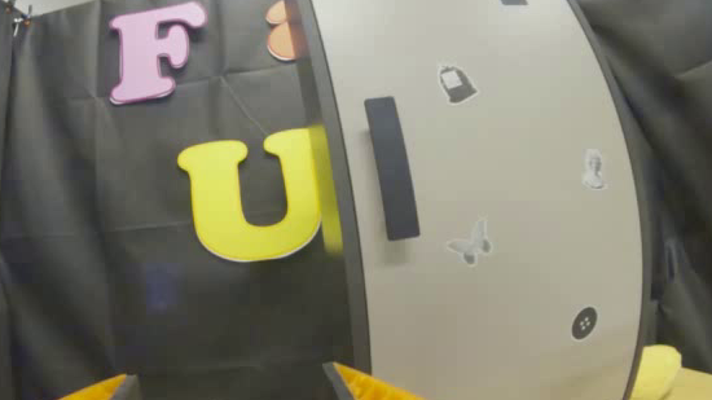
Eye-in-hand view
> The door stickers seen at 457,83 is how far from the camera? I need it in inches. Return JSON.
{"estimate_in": 17.3}
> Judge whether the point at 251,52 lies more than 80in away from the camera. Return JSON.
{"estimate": false}
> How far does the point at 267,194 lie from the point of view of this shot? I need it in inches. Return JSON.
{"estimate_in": 38.5}
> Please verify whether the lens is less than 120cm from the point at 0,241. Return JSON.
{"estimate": true}
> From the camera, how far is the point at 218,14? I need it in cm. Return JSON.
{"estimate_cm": 105.0}
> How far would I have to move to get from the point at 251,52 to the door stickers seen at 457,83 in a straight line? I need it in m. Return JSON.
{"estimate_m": 0.785}
